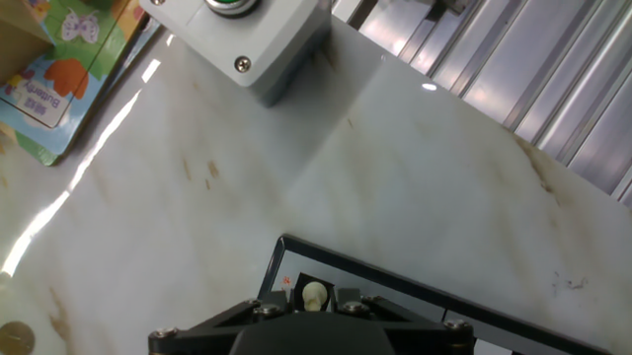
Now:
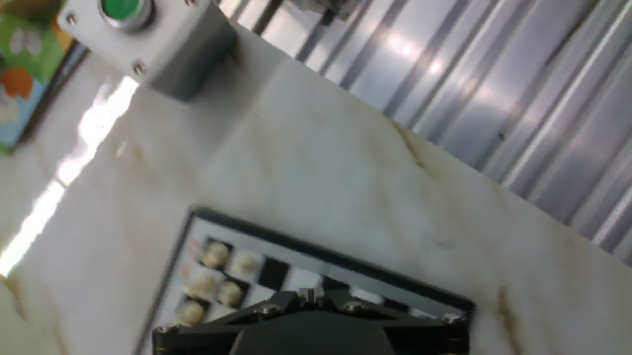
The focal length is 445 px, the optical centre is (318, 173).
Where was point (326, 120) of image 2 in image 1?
[435, 133]
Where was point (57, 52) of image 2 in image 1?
[118, 41]
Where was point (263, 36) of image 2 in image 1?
[361, 31]
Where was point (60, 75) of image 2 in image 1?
[120, 68]
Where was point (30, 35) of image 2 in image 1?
[85, 19]
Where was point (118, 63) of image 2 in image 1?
[213, 58]
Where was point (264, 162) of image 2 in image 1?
[359, 180]
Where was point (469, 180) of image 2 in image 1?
[605, 210]
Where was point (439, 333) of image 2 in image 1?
on the gripper
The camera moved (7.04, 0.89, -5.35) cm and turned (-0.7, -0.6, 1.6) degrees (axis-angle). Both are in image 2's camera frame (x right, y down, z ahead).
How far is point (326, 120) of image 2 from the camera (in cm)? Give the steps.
Same point in image 1: (435, 133)
Lens distortion: small
Corrected for the turn = (435, 133) rotated by (0.7, 0.6, -1.6) degrees = (439, 124)
Disparity in x = 439 − 326 = 113 px
Pixels from centre = 439 − 318 = 121 px
Depth = (focal length × move right − pixels from centre × move ahead) ÷ disparity = (445 × 7.04 − 121 × (-5.35)) ÷ 113 = (3132.8 − (-647.35)) ÷ 113 = 3780.15 ÷ 113 = 33.5 cm
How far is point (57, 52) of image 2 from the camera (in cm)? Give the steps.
Same point in image 1: (118, 41)
Lens distortion: small
Corrected for the turn = (118, 41) rotated by (0.7, 0.6, -1.6) degrees = (119, 41)
Disparity in x = 119 − 57 = 62 px
Pixels from centre = 119 − 318 = -199 px
Depth = (focal length × move right − pixels from centre × move ahead) ÷ disparity = (445 × 7.04 − (-199) × (-5.35)) ÷ 62 = (3132.8 − 1064.65) ÷ 62 = 2068.15 ÷ 62 = 33.4 cm
